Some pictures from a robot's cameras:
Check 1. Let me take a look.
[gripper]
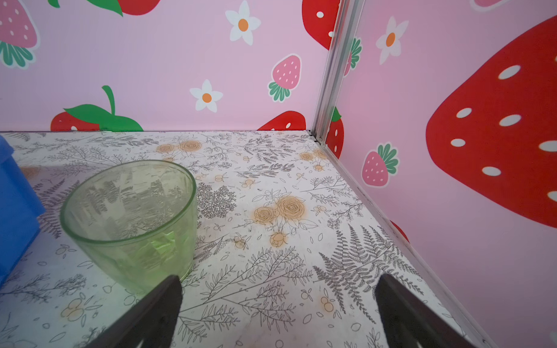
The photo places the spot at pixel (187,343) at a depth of 16.3 cm.
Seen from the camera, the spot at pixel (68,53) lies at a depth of 33.3 cm.
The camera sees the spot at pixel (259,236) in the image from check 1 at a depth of 24.9 cm.
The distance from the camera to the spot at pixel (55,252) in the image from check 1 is 20.2 cm.
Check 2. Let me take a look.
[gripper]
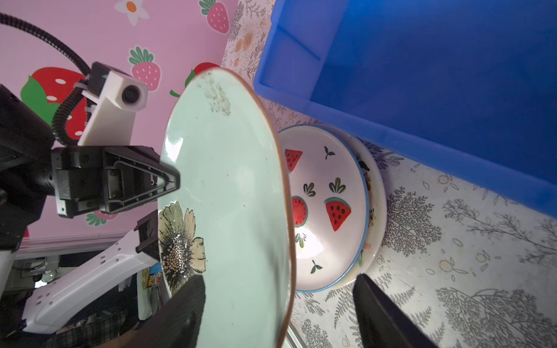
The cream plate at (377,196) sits 21.3 cm from the camera.
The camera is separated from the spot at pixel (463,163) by 10.6 cm.
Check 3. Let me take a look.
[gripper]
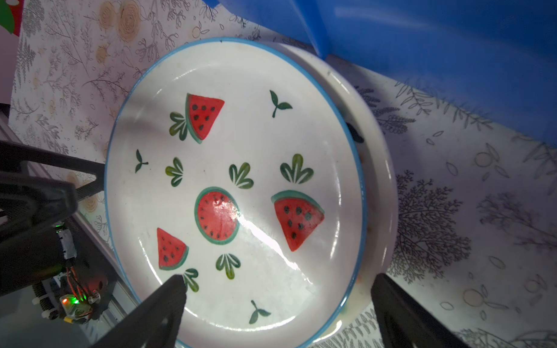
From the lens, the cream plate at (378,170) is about 11.0 cm away.
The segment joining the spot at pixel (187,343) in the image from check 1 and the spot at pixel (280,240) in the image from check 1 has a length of 12.4 cm.
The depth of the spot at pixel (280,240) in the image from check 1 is 24.8 cm.
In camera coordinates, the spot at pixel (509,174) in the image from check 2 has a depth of 9.3 cm.
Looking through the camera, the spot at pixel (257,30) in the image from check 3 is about 15.5 cm away.
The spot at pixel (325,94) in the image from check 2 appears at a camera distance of 28.6 cm.
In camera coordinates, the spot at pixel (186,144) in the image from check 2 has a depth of 19.2 cm.
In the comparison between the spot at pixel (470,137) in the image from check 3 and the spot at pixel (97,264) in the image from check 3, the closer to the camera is the spot at pixel (470,137) in the image from check 3.
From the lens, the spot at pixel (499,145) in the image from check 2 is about 16.0 cm away.
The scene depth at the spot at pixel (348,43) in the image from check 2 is 26.5 cm.
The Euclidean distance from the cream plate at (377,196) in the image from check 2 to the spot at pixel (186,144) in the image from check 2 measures 19.8 cm.
